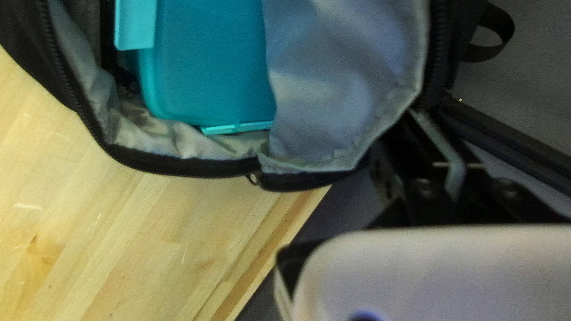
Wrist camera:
**Work out how far pixel x=380, y=234 is from the camera's viewpoint. Use cm.**
8.3 centimetres

**In three-dimensional space, how far apart are pixel x=531, y=7 and pixel x=537, y=130? Use cm.**
17.8 centimetres

**Quick check: how far is pixel x=473, y=65 from pixel x=413, y=133? Use cm.**
54.8 centimetres

**How far into the scene is pixel x=35, y=312, counting from the camera? Use cm.**
36.3 centimetres

